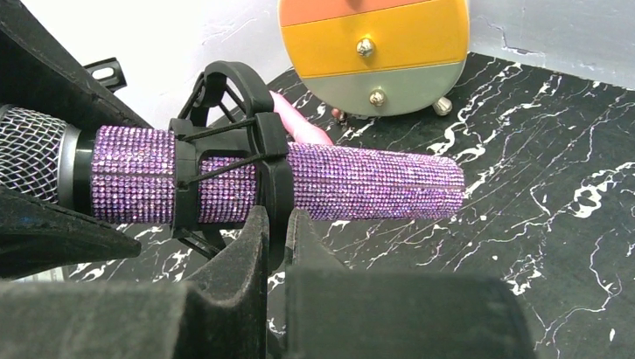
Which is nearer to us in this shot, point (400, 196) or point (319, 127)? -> point (400, 196)
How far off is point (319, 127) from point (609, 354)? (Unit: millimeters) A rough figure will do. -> 437
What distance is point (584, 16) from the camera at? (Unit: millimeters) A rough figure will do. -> 477
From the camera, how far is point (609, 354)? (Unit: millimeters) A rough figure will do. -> 301
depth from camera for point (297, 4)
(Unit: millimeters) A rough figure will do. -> 451
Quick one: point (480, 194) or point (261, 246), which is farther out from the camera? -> point (480, 194)
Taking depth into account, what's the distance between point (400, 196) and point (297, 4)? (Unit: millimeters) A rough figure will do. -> 348
